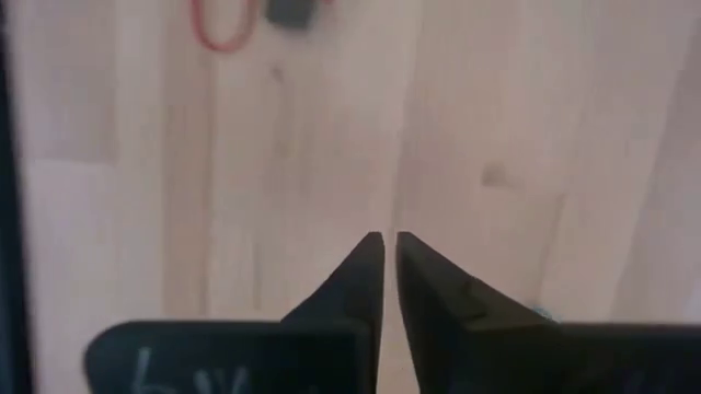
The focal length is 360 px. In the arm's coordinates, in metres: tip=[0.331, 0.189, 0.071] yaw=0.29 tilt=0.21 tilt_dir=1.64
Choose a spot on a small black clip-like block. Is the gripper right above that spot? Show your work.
Small black clip-like block: at (296, 20)
Where the gripper would land: (362, 207)
Error right in the image: about -0.033 m
Error up in the image: about 0.090 m
Image right, in the arm's axes = (cos(yaw), sin(yaw)) = (cos(0.29), sin(0.29)) = (0.958, 0.286)
Image up, in the arm's axes = (-sin(yaw), cos(yaw)) = (-0.286, 0.958)
Move = error right * image right + error up * image up = -0.033 * (0.958, 0.286) + 0.090 * (-0.286, 0.958) = (-0.057, 0.077) m
Target = tip + move = (0.331, 0.189) + (-0.057, 0.077) = (0.274, 0.266) m
Distance to move = sqrt((-0.057)^2 + 0.077^2) = 0.096 m
Lined up (within 0.02 m)? 0.096 >= 0.02, so no
